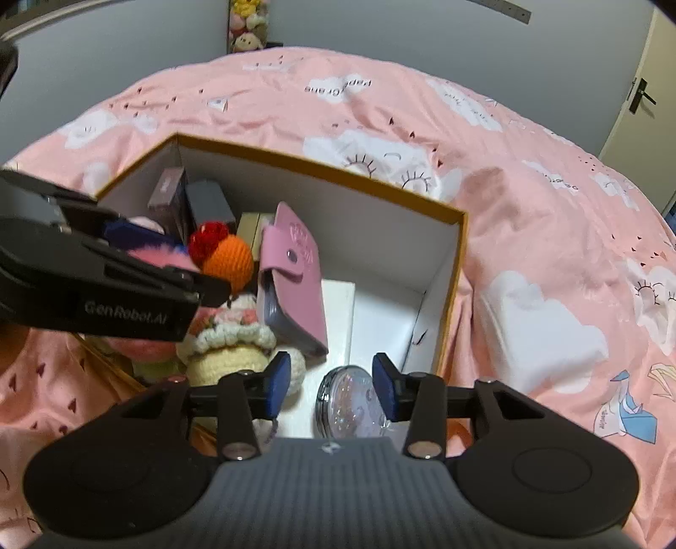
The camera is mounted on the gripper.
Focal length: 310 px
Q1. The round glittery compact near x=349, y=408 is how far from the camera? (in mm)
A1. 206 mm

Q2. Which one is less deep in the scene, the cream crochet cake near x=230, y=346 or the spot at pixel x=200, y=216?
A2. the cream crochet cake near x=230, y=346

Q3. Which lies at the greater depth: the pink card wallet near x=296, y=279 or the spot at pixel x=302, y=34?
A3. the spot at pixel x=302, y=34

